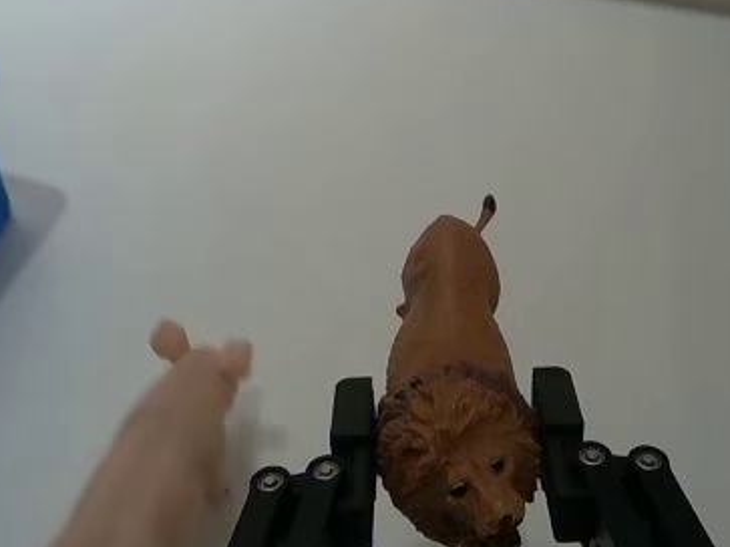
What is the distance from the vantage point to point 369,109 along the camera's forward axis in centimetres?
38.5

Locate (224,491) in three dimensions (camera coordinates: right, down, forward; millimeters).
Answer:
(-42, 66, 254)

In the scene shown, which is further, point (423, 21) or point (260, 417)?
point (423, 21)

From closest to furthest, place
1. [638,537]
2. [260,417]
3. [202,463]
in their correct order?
1. [638,537]
2. [202,463]
3. [260,417]

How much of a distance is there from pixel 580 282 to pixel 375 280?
0.083 m

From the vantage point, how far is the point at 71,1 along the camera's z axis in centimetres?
43.6

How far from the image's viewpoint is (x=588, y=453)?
149mm

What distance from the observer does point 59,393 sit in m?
0.274

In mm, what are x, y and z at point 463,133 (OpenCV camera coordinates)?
(48, -68, 376)

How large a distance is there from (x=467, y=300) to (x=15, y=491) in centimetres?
16.0

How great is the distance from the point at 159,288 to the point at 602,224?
0.606ft

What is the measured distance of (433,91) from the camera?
0.397 meters

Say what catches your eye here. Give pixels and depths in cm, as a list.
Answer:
- pink pig (145, 511): 19.7 cm
- brown lion (445, 292): 17.4 cm

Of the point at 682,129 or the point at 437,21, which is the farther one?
the point at 437,21

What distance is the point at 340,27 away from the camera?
432 millimetres

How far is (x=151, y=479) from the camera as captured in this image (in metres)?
0.202

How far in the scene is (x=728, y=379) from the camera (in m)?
0.284

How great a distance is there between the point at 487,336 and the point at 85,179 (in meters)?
0.236
